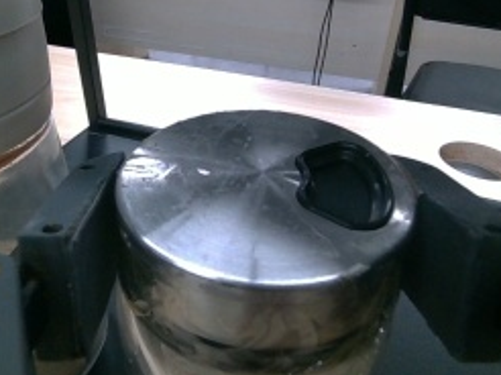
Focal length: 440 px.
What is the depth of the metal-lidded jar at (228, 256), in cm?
7.2
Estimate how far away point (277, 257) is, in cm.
6.4
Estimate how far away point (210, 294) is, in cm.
6.3
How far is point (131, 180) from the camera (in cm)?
8.1
